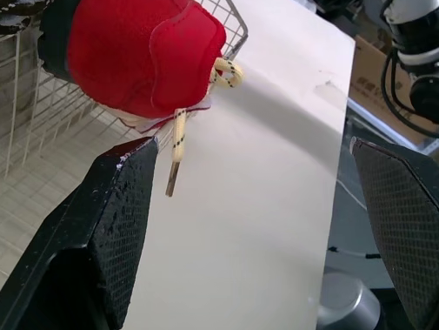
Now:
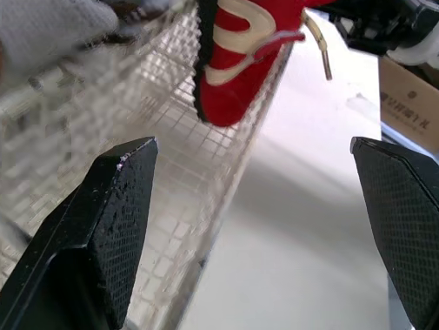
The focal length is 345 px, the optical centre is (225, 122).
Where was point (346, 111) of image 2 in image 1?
[312, 97]
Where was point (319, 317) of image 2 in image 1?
[246, 285]
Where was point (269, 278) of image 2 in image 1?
[203, 248]
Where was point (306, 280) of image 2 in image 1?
[239, 253]
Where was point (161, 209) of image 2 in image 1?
hidden
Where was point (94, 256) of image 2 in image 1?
on the gripper
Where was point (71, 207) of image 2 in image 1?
on the gripper
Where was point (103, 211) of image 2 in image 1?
on the gripper
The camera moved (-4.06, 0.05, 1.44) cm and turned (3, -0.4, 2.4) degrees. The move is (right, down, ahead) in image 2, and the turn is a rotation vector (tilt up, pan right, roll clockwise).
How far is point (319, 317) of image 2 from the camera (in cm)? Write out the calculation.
Same point in image 1: (246, 285)
Lens distortion: small
Without the rotation = (246, 285) rotated by (-3, 0.4, -2.4) degrees = (256, 307)
Parallax in x = 256 - 319 = -63 px
Pixels from centre = 256 - 225 = 31 px
Depth = (focal length * move right - pixels from centre * move ahead) / parallax = (345 * (-4.06) - 31 * 1.44) / (-63) = (-1400.7 - 44.64) / (-63) = -1445.34 / (-63) = 22.9 cm
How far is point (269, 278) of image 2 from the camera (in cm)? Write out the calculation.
Same point in image 1: (203, 248)
Lens distortion: small
Without the rotation = (203, 248) rotated by (-3, 0.4, -2.4) degrees = (211, 270)
Parallax in x = 211 - 269 = -58 px
Pixels from centre = 211 - 225 = -14 px
Depth = (focal length * move right - pixels from centre * move ahead) / parallax = (345 * (-4.06) - (-14) * 1.44) / (-58) = (-1400.7 - (-20.16)) / (-58) = -1380.54 / (-58) = 23.8 cm
